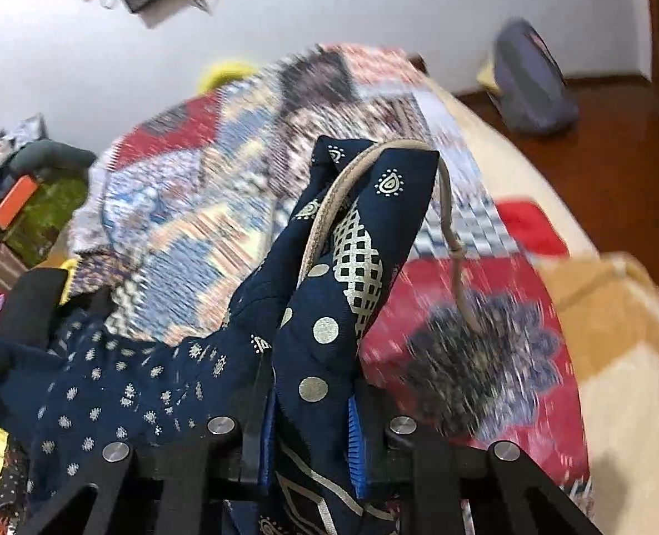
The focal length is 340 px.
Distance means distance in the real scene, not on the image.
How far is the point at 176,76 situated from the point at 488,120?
131.0 centimetres

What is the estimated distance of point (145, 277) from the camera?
0.388m

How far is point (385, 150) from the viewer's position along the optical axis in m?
0.124

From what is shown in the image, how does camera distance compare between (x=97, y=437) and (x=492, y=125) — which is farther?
(x=492, y=125)

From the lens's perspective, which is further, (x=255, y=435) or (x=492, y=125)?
(x=492, y=125)

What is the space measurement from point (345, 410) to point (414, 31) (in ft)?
4.728

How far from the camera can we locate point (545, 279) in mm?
234

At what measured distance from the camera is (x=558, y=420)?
164 mm

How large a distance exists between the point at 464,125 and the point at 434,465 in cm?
47.1

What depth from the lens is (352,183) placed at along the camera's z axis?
127 mm

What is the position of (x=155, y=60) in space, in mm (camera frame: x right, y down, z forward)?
(-719, -890, 1122)

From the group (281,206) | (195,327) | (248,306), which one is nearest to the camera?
(248,306)

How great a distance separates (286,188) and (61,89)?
5.224ft

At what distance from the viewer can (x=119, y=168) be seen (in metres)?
0.588

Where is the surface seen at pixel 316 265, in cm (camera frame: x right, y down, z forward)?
(-0.4, -0.1, 12.0)

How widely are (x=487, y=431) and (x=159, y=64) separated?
158.8cm

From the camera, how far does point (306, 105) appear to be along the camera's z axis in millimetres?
493

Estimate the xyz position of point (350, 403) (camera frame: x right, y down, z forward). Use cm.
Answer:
(0.6, 3.8, 9.1)

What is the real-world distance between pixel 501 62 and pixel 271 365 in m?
1.401

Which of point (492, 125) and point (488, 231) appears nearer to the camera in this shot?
point (488, 231)

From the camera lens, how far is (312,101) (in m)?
0.494

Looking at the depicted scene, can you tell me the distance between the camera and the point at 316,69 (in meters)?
0.574

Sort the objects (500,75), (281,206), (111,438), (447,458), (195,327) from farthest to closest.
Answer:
(500,75), (281,206), (195,327), (111,438), (447,458)
